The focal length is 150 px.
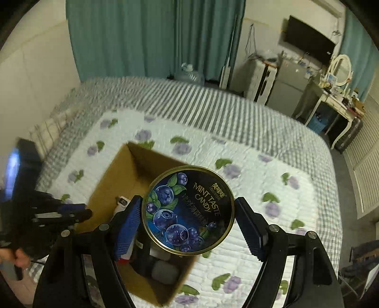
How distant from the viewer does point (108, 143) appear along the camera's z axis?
39.2 cm

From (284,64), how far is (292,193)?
149.2cm

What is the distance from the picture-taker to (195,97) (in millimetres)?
519

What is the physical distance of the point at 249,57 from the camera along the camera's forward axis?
1.242 m

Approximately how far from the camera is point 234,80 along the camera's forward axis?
1565mm

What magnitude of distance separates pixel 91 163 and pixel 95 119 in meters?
0.210

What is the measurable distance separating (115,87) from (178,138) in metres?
0.474

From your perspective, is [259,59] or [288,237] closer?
[288,237]

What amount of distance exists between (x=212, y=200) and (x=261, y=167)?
30.3 centimetres

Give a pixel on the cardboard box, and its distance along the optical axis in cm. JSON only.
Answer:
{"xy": [111, 180], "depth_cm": 23.1}

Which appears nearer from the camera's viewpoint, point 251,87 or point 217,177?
point 217,177

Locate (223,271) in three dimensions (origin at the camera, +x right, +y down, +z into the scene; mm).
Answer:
(69, 229, 221)

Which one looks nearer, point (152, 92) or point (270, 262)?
point (270, 262)

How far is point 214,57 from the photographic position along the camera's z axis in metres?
1.441

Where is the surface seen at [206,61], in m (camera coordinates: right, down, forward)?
(0.210, -1.234, 1.538)

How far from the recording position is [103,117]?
458 mm

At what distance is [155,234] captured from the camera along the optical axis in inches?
3.84

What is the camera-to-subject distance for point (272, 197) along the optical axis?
307mm
